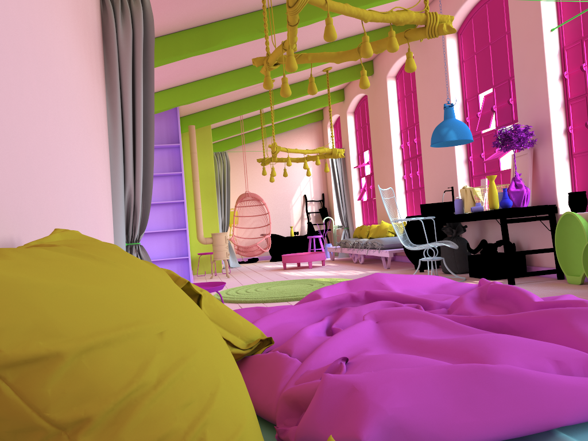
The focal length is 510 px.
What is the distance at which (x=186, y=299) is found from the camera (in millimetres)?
1202

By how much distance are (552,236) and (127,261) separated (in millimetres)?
5432

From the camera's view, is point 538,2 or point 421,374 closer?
point 421,374

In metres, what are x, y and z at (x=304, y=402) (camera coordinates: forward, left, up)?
(1.23, -0.03, -0.43)

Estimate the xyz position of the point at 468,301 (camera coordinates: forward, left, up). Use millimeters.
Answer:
(1945, -668, -288)

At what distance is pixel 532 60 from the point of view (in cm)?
577

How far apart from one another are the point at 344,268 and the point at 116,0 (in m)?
6.27

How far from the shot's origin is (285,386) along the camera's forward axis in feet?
4.56

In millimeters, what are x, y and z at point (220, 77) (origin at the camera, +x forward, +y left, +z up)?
(7815, 1132, 2280)

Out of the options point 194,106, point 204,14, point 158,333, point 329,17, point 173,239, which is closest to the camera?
point 158,333

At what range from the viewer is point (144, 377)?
860mm

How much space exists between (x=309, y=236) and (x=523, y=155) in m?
6.75

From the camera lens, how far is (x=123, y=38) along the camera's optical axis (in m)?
3.93

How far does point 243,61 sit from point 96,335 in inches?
286

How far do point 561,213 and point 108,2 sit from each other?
4920 mm

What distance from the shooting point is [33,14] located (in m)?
2.04

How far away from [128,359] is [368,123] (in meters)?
11.2

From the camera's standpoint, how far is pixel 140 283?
3.42ft

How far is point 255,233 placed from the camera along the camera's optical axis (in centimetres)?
1415

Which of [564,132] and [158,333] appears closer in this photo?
[158,333]

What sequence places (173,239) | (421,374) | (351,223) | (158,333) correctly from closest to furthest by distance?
(158,333), (421,374), (173,239), (351,223)

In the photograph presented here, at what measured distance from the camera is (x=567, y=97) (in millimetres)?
5574
